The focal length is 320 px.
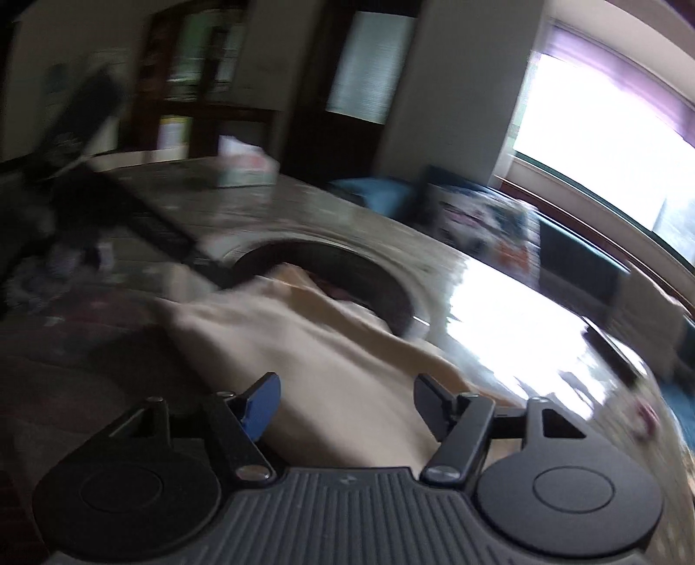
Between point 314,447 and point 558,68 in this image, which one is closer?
point 314,447

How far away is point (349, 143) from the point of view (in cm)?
225.4

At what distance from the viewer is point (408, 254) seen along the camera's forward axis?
520 mm

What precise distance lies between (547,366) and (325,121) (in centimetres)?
252.0

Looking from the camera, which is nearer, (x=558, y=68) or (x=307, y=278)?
(x=307, y=278)

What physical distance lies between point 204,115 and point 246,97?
59.6 cm

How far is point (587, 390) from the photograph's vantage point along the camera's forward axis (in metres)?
0.325

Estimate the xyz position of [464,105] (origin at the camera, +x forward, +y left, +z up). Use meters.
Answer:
(1.646, -0.723, 1.208)

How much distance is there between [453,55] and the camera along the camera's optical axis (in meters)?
1.531

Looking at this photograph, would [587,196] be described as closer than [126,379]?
No

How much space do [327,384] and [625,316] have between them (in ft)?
6.382

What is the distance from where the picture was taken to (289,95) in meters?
2.149

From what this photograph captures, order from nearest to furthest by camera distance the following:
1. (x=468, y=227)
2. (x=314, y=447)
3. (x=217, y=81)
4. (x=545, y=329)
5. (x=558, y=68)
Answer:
(x=314, y=447) < (x=545, y=329) < (x=468, y=227) < (x=558, y=68) < (x=217, y=81)

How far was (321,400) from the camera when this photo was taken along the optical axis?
19.9 cm

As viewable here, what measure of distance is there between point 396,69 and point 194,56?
291.4cm

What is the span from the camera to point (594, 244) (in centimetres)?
170.0

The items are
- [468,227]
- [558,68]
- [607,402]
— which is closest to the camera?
[607,402]

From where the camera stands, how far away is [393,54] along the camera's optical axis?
197.3 cm

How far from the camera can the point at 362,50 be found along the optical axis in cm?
204.5

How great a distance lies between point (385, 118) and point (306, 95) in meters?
0.771

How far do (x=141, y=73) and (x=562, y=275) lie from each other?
523.7 centimetres

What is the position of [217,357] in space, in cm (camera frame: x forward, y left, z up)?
(20.7, 8.9, -3.9)

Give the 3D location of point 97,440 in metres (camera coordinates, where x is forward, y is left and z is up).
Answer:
(0.054, 0.060, -0.033)
